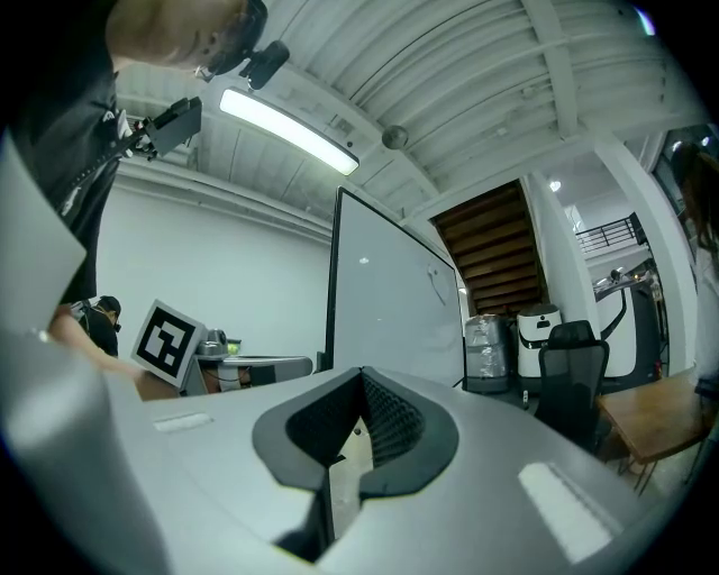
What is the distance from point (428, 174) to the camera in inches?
64.66

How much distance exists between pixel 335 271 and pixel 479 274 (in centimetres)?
274.5

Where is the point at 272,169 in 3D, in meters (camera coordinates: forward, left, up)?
(1.556, 0.986, 1.313)

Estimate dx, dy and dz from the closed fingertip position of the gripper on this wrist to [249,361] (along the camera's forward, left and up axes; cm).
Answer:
(3.5, 10.2, -2.1)

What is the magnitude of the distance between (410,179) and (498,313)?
2682mm

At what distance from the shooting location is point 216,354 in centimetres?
13.0

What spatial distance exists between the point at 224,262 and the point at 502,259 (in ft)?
12.503

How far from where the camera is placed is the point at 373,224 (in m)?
0.718

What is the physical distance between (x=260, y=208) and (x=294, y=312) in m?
1.352

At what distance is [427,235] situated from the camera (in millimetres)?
2426

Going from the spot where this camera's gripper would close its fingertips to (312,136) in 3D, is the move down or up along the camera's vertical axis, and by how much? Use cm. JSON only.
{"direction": "up", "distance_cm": 115.9}

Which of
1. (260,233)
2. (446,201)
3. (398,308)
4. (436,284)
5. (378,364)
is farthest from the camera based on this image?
(260,233)

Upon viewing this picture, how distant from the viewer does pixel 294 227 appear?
2279 millimetres

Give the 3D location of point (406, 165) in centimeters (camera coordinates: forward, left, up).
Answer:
(139.2, -43.5, 114.9)

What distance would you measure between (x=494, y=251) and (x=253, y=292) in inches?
130.11

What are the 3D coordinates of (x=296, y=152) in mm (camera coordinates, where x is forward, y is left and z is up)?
(1248, 583, 1212)

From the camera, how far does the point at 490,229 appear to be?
1984 mm

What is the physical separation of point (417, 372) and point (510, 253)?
2.552m

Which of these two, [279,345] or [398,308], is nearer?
[398,308]

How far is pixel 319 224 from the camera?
81.34 inches

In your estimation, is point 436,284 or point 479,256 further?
point 479,256

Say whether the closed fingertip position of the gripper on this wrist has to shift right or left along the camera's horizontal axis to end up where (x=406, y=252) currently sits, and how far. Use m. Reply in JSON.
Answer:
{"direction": "right", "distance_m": 0.246}

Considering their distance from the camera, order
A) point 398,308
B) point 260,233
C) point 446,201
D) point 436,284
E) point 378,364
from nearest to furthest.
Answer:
point 378,364
point 398,308
point 436,284
point 446,201
point 260,233

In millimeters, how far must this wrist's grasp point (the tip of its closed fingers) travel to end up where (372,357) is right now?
476

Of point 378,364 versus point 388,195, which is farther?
point 388,195

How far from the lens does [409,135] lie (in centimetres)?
123.3

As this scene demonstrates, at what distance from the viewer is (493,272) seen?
92.80 inches
